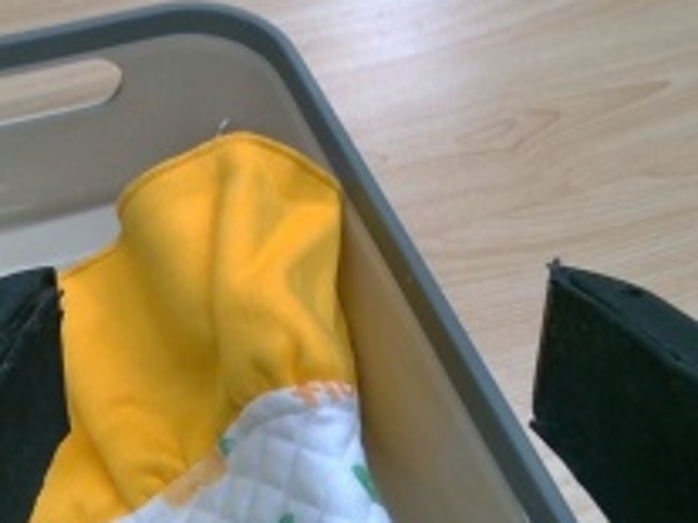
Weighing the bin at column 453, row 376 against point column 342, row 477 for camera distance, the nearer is point column 342, row 477.
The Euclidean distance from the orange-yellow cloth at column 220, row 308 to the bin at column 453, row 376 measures 63 millimeters.
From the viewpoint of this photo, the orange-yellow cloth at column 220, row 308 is 184 millimeters away.
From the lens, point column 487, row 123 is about 379 millimeters away.
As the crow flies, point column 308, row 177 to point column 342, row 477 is 89 millimeters.
